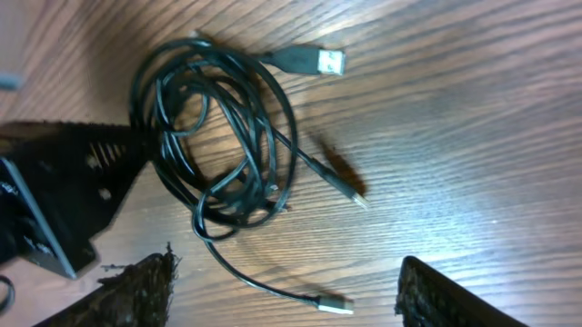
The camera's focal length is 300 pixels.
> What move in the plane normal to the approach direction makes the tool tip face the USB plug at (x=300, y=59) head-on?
1 cm to the right, 5 cm up
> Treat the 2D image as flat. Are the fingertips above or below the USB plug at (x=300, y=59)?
below
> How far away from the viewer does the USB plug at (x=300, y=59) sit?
17 cm
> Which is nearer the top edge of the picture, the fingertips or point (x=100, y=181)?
point (x=100, y=181)
